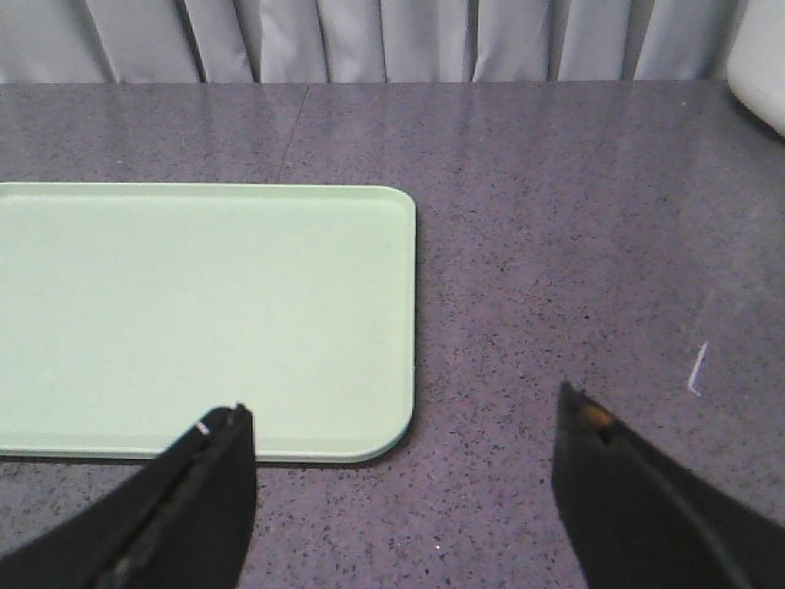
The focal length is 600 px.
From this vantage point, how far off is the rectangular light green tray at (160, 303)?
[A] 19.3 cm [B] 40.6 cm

[B]

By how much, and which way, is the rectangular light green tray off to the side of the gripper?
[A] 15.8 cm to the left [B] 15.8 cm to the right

[A]

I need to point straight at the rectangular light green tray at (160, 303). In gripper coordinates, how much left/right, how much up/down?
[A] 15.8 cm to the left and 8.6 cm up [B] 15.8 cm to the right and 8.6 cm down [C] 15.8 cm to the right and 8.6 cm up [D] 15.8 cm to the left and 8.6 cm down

[D]

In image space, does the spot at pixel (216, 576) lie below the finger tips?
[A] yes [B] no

[A]

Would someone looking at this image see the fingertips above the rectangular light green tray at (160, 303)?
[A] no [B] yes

[A]

